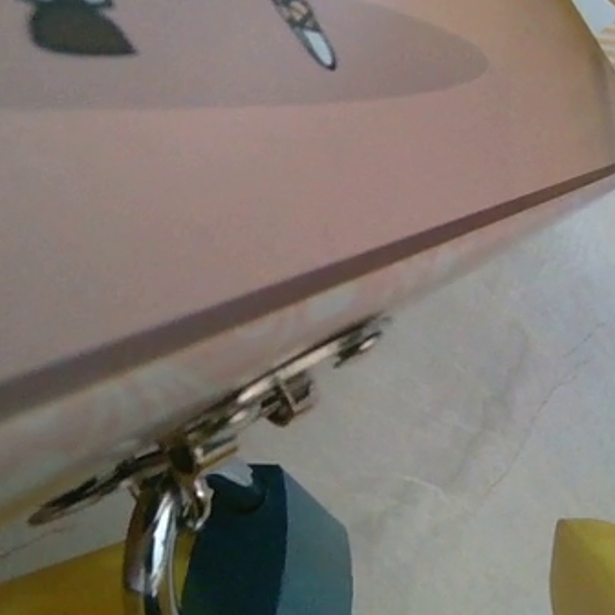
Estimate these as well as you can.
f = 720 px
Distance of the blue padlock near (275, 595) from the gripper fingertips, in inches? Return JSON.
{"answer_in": 0.9}
